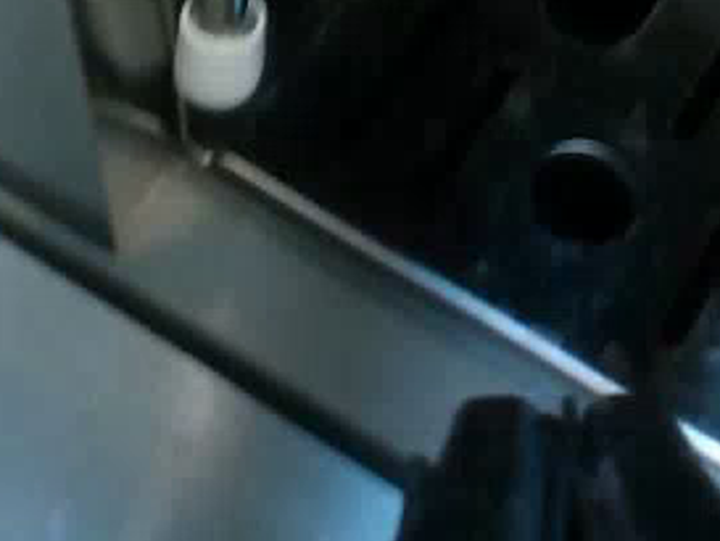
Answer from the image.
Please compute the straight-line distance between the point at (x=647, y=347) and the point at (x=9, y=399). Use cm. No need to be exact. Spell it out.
ten centimetres
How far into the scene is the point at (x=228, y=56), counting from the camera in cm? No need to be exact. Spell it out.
twenty-three centimetres
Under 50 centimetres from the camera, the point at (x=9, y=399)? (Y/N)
Y
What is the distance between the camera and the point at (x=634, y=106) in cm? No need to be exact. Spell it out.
twenty-seven centimetres
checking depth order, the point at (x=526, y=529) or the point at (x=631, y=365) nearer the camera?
the point at (x=526, y=529)
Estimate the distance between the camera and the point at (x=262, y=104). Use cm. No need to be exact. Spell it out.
twenty-six centimetres
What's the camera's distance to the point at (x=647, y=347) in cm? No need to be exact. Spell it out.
twenty-five centimetres
